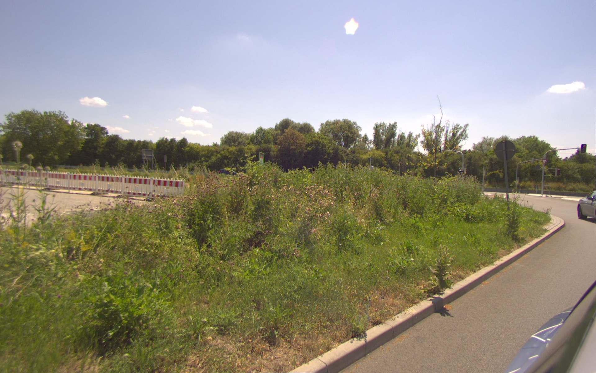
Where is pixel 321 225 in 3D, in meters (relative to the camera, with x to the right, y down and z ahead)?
(0.53, 0.80, 5.96)

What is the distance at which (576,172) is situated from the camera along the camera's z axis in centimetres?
6572

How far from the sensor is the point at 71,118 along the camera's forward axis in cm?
3847

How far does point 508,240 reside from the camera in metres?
7.34

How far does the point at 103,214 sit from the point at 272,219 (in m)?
2.64

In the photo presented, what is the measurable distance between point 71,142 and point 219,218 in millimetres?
43605

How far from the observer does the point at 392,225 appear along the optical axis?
774 cm

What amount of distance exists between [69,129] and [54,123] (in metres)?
1.64

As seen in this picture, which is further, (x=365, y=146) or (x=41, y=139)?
(x=365, y=146)

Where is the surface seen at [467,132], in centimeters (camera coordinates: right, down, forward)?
(4151, -1164, 7360)

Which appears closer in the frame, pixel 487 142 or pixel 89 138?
pixel 89 138

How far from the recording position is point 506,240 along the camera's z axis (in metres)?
7.28

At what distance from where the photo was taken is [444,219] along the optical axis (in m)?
8.63

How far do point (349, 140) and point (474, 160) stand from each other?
26730 mm

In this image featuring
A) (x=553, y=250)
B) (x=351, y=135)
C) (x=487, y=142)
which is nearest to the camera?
(x=553, y=250)

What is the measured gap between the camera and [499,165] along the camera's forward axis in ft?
212

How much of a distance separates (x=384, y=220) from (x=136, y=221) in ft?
19.5

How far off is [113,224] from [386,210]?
19.8ft

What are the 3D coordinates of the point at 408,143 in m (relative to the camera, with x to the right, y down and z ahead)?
(27.71, -9.29, 74.73)

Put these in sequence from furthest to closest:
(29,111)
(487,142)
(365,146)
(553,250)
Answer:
(487,142), (365,146), (29,111), (553,250)

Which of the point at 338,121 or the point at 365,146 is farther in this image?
the point at 338,121

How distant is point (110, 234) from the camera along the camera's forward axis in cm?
414

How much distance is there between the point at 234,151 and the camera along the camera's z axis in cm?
6707
